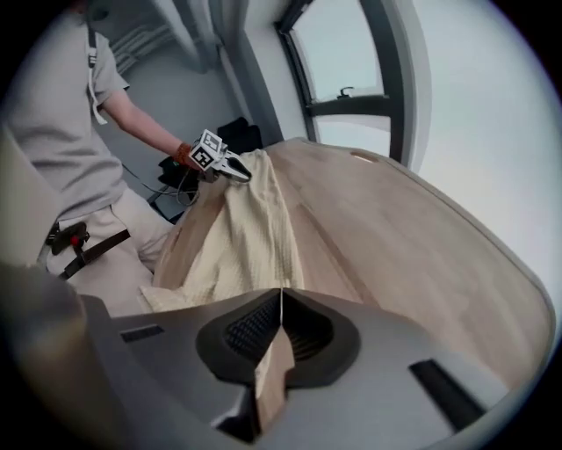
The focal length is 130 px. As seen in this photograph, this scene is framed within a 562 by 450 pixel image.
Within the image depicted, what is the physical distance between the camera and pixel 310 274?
0.569 ft

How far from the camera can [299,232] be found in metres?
0.23

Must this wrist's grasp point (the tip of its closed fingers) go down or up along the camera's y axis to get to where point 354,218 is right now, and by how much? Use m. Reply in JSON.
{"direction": "up", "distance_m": 0.060}

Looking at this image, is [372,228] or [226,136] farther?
[226,136]

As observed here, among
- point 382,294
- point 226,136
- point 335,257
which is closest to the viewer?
point 382,294

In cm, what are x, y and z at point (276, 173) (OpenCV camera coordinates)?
(-1.9, -17.6, 46.0)

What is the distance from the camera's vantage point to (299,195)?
0.32m

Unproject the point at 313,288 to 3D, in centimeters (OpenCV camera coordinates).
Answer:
(4.1, 8.6, 15.8)

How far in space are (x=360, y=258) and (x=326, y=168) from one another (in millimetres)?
311

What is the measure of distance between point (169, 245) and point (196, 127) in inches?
87.11

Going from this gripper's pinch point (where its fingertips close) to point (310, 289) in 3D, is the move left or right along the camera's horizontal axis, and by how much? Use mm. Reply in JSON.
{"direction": "right", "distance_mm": 44}

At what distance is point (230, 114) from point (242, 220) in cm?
224.0

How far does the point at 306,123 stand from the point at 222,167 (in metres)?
1.13

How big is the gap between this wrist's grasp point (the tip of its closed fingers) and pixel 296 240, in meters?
0.12

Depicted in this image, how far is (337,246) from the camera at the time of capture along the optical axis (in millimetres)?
191

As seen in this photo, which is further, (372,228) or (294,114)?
(294,114)

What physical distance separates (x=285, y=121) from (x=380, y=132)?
2.741 ft

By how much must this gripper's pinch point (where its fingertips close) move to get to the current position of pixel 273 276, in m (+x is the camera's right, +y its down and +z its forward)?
(-0.005, 0.027, 0.081)

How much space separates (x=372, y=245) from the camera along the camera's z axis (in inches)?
6.77

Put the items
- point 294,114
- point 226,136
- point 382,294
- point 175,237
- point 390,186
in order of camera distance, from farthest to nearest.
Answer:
1. point 226,136
2. point 294,114
3. point 175,237
4. point 390,186
5. point 382,294

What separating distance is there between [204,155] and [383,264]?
0.45 metres

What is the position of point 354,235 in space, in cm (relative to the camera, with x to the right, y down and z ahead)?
(11.6, 2.2, 19.4)

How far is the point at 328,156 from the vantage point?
0.45 metres

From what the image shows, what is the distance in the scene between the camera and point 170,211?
1.97 meters

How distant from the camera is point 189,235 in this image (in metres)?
0.34

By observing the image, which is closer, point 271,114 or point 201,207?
point 201,207

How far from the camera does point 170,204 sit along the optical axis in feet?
6.27
